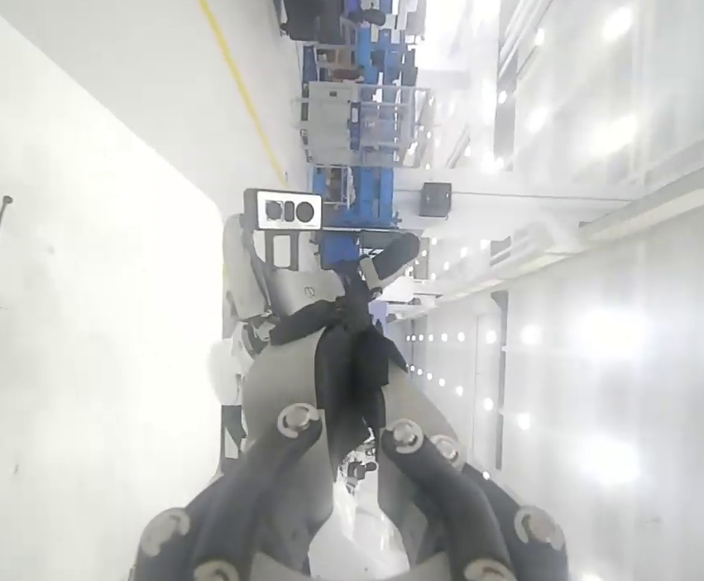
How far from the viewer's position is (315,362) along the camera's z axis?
125 mm

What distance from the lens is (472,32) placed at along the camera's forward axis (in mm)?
6135

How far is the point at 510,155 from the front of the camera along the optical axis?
597.8cm

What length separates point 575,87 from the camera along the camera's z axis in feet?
16.478

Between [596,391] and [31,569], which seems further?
[596,391]

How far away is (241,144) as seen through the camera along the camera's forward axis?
3.044 metres

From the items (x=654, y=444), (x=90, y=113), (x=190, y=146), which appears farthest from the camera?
(x=654, y=444)

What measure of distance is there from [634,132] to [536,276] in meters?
1.994

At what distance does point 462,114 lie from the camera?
640.4cm

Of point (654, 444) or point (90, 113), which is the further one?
point (654, 444)

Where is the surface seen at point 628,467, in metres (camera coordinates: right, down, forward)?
(2.682, 1.733, 3.303)

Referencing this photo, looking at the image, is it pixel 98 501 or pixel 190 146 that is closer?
pixel 98 501

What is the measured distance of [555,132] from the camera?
5.311 meters

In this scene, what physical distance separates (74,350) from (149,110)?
175.1cm

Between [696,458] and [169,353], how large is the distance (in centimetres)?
374.1

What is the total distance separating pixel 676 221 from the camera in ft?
11.397

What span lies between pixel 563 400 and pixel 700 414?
1883 millimetres

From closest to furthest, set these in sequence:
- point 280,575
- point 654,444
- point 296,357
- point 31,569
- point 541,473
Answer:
1. point 280,575
2. point 296,357
3. point 31,569
4. point 654,444
5. point 541,473

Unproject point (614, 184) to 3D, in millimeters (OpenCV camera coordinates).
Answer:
(2906, -1118, 4225)

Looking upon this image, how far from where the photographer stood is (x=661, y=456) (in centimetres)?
292.5

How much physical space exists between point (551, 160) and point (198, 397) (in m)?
5.906

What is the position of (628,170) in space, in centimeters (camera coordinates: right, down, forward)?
(296.1, -122.1, 410.4)

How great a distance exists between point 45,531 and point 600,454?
480.0 centimetres
